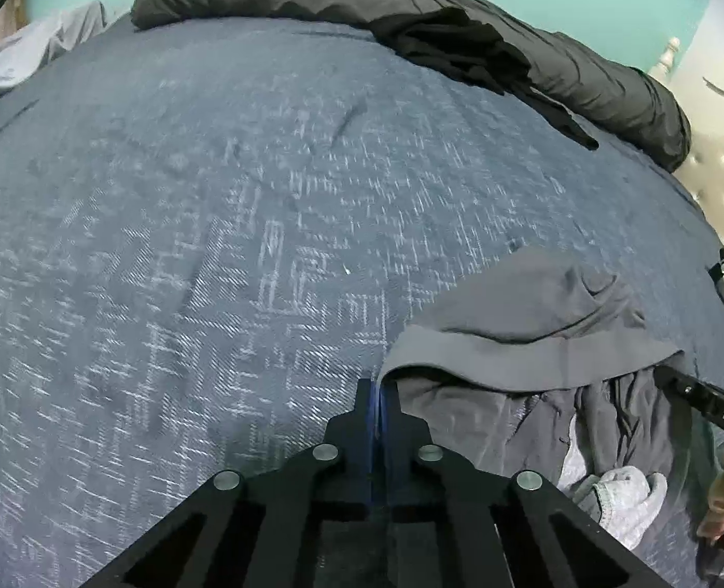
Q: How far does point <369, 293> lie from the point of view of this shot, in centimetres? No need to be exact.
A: I'd say 16 cm.
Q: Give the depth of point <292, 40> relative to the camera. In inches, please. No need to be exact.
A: Roughly 16 in from the viewpoint.
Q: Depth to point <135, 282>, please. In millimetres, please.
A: Estimated at 127 mm.
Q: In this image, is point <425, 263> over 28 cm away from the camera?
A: no
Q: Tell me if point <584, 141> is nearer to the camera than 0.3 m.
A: no
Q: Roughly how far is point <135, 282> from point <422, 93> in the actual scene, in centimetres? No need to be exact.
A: It's about 39 cm.
